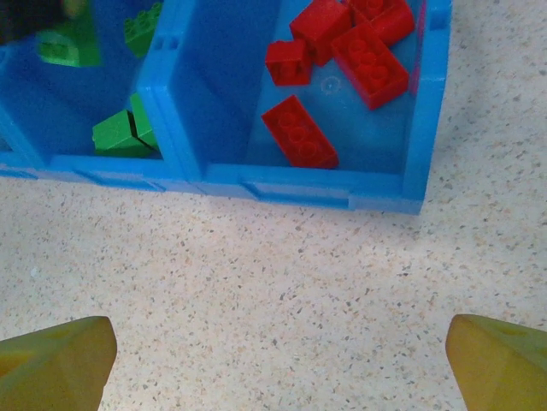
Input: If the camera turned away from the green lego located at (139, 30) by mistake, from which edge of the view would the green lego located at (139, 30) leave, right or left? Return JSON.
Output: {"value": "left"}
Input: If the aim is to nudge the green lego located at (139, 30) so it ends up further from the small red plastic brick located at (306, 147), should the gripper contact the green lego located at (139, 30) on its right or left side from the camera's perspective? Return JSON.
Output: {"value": "right"}
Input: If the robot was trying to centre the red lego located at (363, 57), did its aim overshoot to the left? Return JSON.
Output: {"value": "yes"}
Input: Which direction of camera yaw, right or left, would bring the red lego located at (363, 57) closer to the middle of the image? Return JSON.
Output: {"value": "right"}
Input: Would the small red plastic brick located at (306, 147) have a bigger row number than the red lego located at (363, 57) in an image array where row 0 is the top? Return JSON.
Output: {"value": "yes"}
